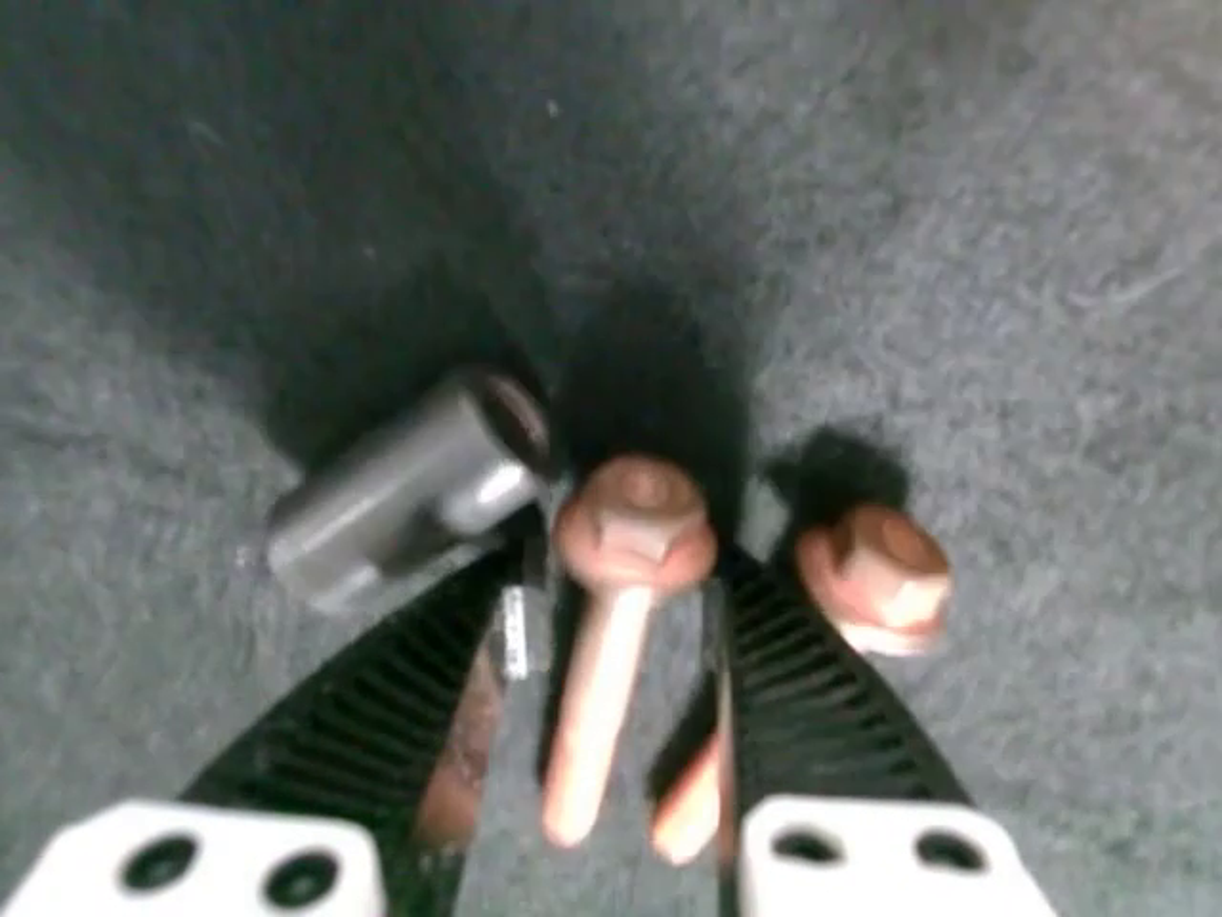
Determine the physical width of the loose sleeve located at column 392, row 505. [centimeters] 1.8 cm
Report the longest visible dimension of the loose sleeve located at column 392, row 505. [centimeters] 4.3 cm
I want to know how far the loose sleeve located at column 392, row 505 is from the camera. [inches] 4.4 in
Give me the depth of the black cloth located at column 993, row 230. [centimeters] 9.6 cm
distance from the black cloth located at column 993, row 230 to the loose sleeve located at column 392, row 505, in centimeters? 7.9 cm
